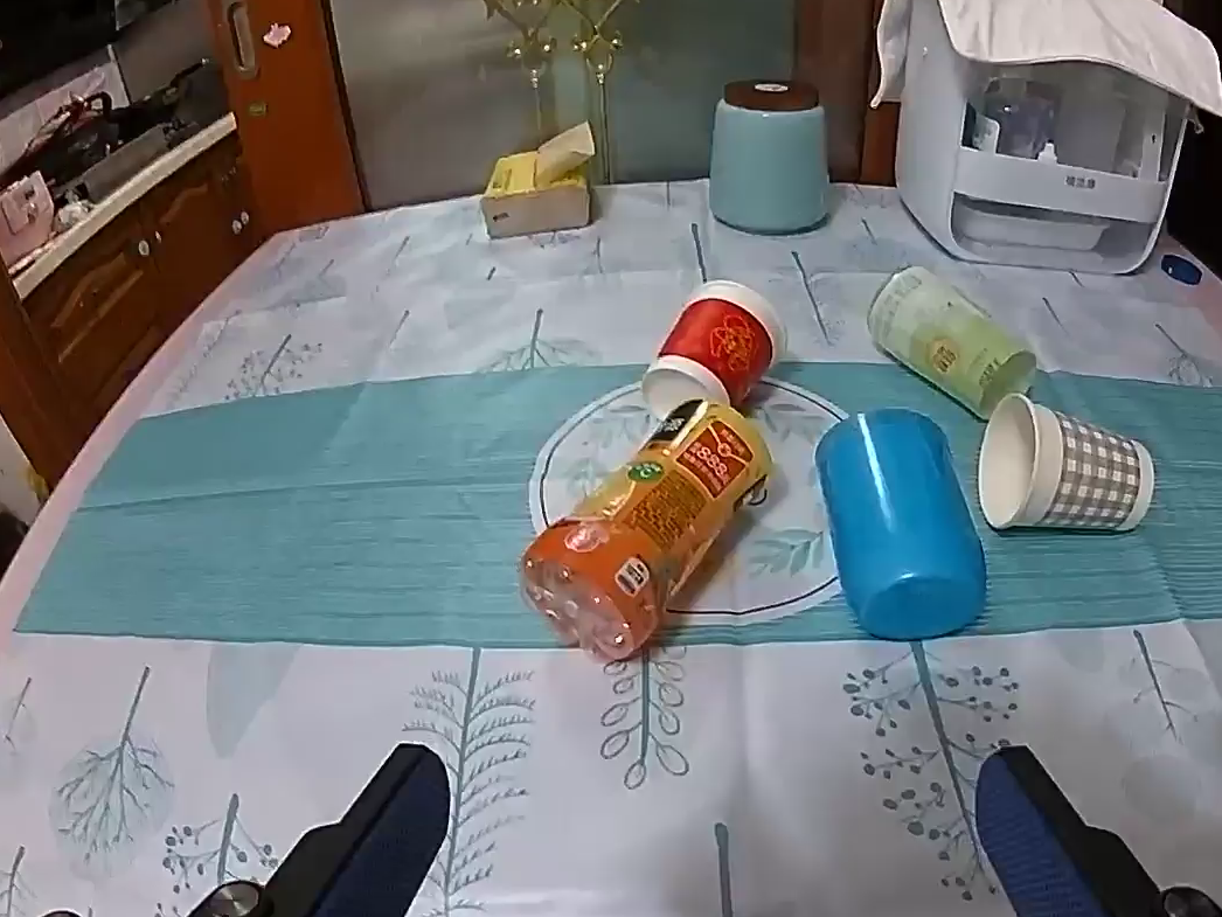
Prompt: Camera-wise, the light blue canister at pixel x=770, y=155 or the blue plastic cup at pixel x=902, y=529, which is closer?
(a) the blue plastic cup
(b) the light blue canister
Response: a

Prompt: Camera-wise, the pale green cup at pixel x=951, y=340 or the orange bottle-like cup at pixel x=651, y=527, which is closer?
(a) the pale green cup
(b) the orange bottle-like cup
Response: b

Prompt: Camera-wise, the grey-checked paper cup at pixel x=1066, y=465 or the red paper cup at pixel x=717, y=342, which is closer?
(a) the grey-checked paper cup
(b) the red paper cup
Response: a

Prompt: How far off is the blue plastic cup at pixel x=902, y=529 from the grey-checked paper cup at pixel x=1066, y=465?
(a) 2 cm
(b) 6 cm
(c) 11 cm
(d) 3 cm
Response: c

